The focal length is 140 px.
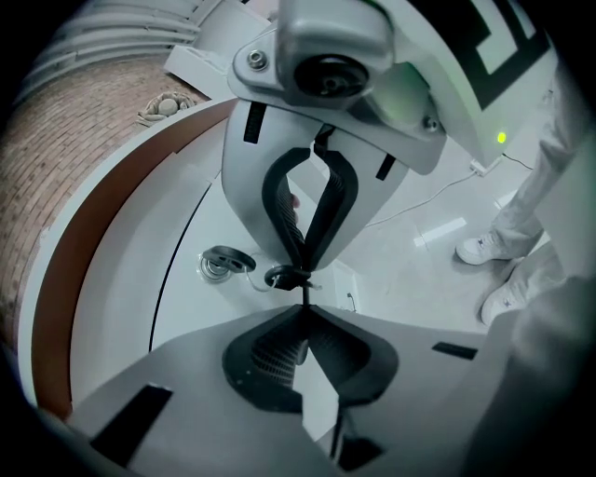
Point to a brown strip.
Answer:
(84, 252)

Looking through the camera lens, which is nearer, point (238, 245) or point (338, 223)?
point (338, 223)

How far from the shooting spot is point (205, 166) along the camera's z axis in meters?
0.198

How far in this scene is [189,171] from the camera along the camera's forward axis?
17.1 cm

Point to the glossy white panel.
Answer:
[140,252]

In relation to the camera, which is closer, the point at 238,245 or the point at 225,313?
the point at 225,313

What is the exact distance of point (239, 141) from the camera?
6.4cm

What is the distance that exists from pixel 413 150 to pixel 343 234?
74mm

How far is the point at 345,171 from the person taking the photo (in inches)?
3.08

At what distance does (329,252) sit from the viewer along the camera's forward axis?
113 millimetres

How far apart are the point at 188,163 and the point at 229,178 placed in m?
0.184

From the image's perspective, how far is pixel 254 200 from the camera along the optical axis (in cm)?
8.9

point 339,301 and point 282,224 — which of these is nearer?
point 282,224

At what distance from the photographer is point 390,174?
77 millimetres

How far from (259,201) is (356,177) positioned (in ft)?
0.209

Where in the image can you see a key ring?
[224, 262]

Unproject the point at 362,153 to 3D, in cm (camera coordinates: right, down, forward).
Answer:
(3.6, -5.0, 7.0)

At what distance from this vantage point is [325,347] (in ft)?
0.233

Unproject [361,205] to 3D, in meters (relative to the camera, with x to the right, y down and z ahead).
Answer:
(0.043, -0.023, 0.092)
